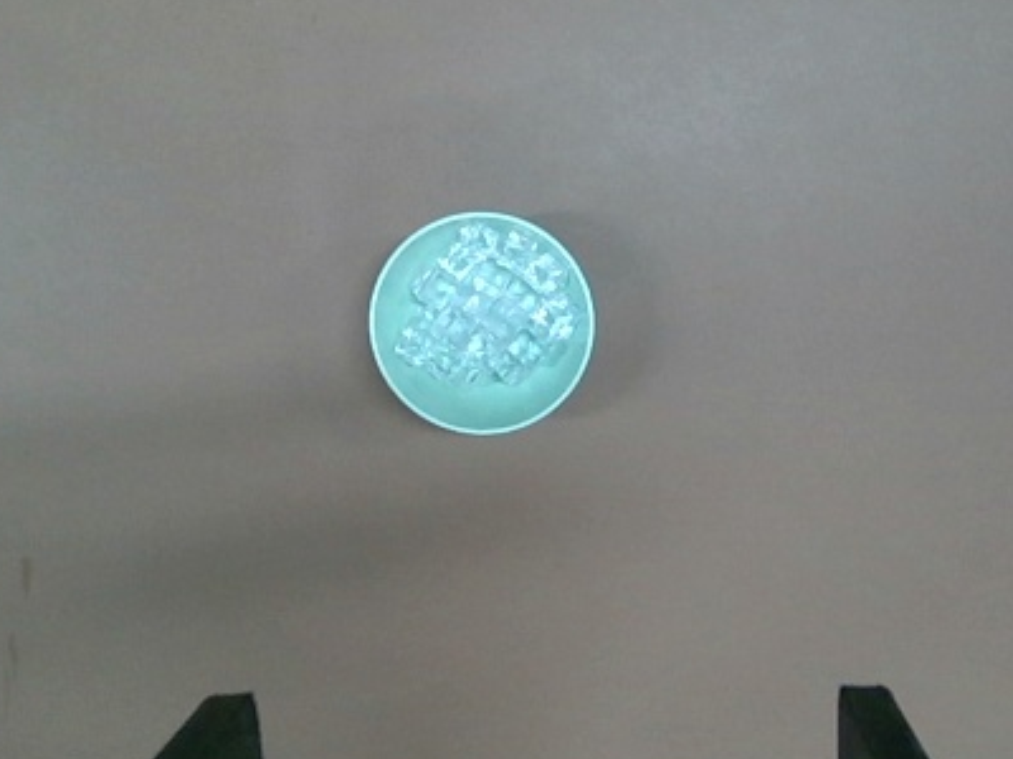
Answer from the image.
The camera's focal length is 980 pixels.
The true width of the bowl @ (406, 375) is 13.8 centimetres.
